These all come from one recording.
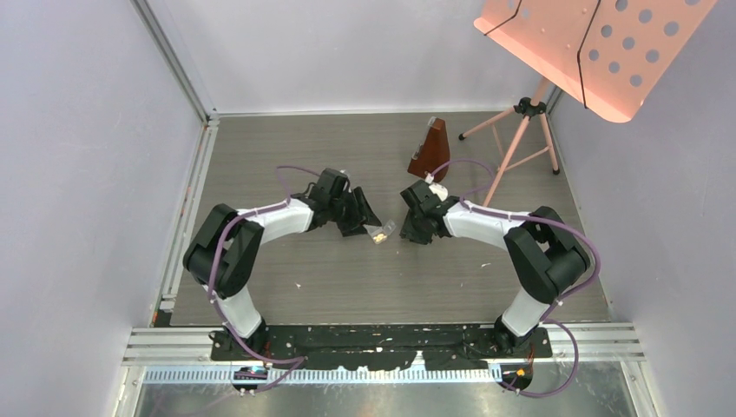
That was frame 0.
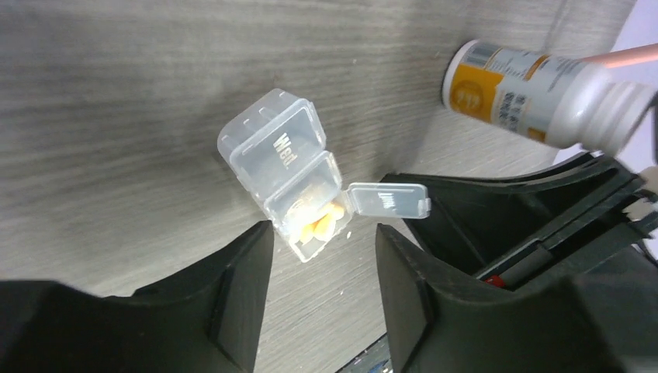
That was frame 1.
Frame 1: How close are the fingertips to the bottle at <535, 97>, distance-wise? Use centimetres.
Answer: 14.2 cm
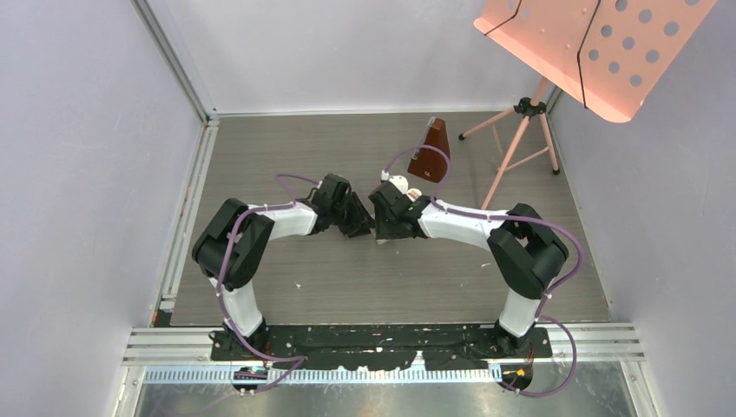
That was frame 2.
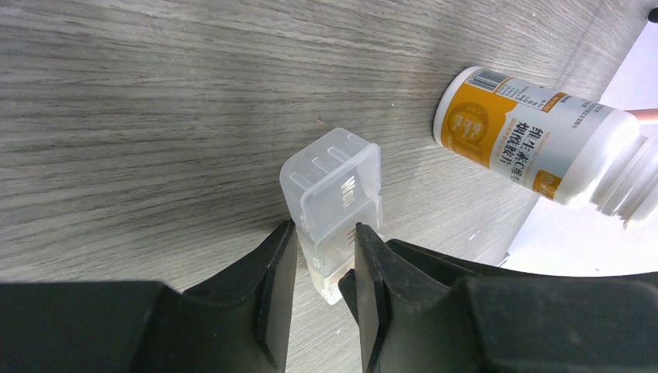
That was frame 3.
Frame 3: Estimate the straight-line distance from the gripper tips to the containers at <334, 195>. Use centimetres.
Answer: 2.9 cm
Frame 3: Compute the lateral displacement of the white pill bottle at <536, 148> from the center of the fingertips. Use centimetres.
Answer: right 10.0 cm
